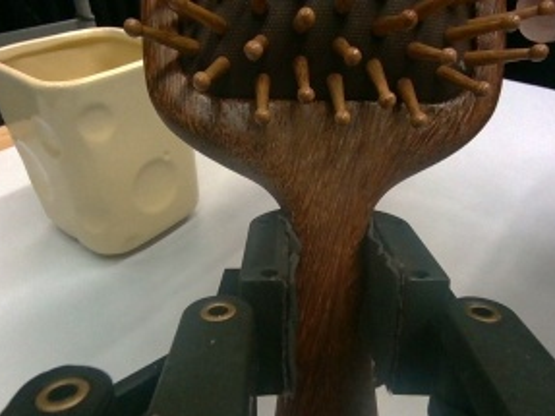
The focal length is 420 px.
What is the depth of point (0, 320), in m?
0.223
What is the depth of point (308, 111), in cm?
7.8
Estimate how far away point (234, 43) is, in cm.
7.6
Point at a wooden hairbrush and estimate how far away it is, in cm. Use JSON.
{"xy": [327, 93], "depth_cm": 7.8}
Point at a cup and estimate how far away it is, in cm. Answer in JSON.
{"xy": [107, 161], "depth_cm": 21.5}
